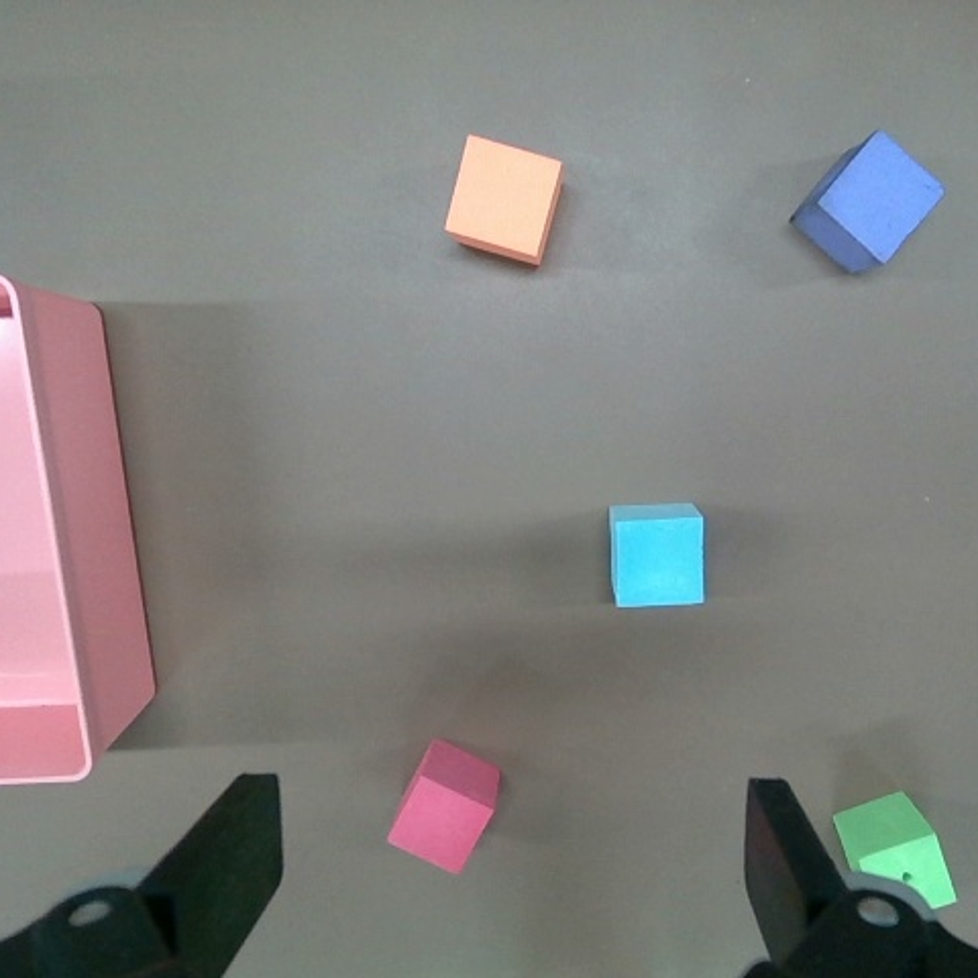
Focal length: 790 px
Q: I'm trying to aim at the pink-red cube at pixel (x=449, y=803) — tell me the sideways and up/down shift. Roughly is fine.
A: left by 3 inches, then down by 7 inches
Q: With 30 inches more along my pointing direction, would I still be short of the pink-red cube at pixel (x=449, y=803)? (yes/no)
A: no
